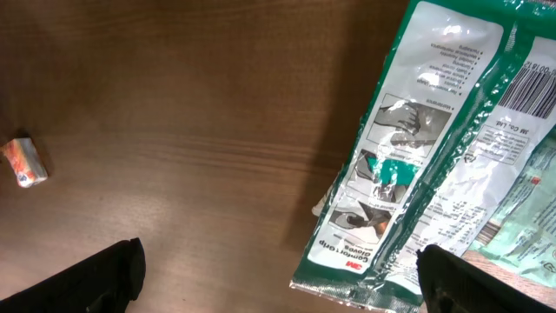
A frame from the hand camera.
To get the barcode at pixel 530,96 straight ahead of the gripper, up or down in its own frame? Move the gripper up.
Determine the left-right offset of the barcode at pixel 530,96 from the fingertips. Something like 18.1 centimetres to the right.
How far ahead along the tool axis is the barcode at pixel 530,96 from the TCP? Approx. 12.9 centimetres.
